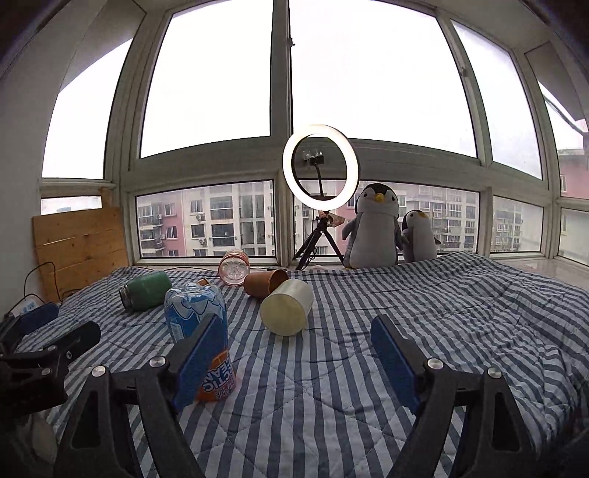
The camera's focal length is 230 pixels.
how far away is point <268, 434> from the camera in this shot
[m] Point <268, 434> sits about 0.165 m away.
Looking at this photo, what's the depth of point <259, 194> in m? I'd say 0.813 m.
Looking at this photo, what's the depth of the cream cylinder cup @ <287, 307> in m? 0.342 m from the camera.
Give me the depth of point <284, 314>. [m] The depth is 0.345 m.
